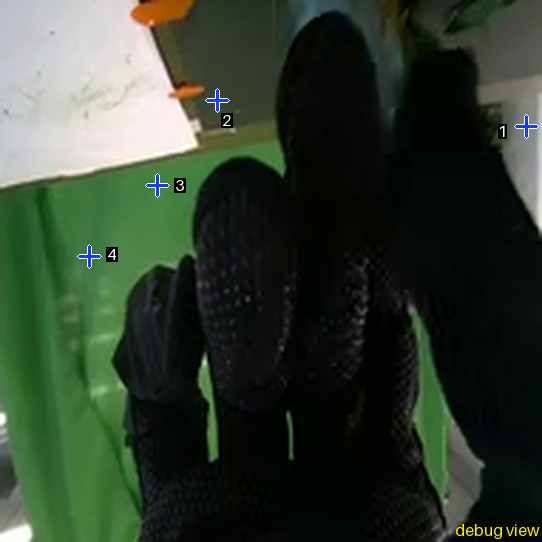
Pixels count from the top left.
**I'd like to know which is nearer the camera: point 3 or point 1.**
Point 3

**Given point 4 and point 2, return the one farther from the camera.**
Point 4

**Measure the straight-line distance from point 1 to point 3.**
213 cm

